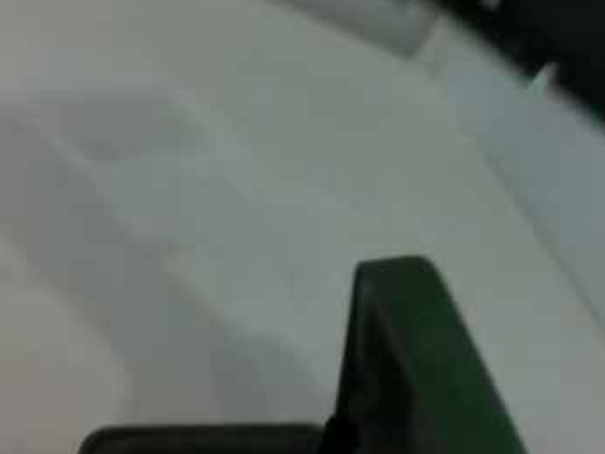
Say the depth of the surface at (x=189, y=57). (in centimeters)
The camera is 54.4 centimeters from the surface at (x=189, y=57).
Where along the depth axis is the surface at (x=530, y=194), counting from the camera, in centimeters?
About 62.1 centimeters.
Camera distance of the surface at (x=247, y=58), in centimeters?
The camera is 58.4 centimeters from the surface at (x=247, y=58).
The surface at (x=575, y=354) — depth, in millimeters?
515 millimeters.
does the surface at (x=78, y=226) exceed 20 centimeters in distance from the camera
yes
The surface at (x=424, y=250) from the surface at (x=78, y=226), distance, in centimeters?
About 19.4 centimeters, straight-line.
